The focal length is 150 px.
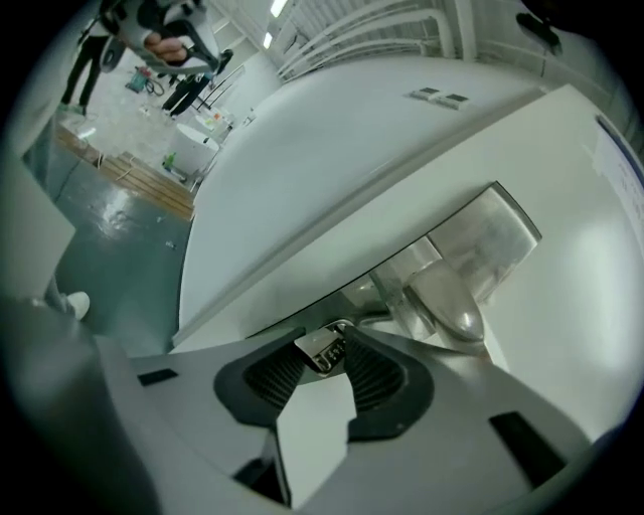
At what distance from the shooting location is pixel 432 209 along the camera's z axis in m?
0.133

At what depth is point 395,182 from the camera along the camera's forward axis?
16.1 cm

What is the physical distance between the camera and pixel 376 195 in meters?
0.168

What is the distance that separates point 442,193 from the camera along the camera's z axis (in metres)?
0.132

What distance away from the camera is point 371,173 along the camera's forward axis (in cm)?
35.2

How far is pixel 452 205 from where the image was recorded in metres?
0.124

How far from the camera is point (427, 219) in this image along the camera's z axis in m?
0.133

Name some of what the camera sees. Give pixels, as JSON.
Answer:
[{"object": "small silver key", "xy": [324, 352]}, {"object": "handle", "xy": [455, 304]}]
